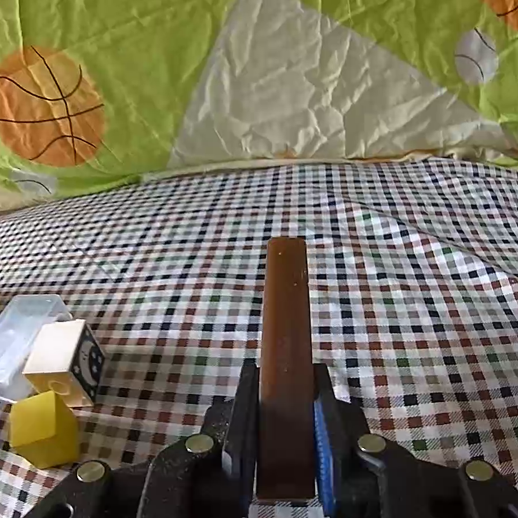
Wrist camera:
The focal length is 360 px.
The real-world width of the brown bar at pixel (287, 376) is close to 0.6in.
